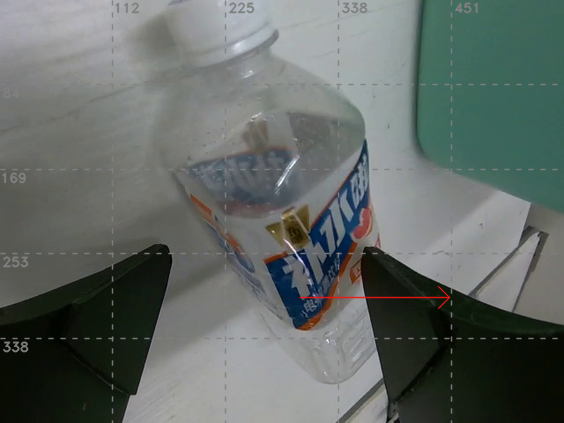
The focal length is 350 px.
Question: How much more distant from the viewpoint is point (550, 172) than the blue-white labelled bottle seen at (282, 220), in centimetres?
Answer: 5.2

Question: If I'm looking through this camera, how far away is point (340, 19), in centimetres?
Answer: 16.8

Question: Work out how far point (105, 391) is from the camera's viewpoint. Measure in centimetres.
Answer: 9.6

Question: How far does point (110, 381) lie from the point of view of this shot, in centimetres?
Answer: 10.0

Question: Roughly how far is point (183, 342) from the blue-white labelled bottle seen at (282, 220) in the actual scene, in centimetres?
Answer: 11.6

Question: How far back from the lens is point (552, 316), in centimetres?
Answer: 66.4

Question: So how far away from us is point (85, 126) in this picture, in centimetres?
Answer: 12.0

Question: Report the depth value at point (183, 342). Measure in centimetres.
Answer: 19.1

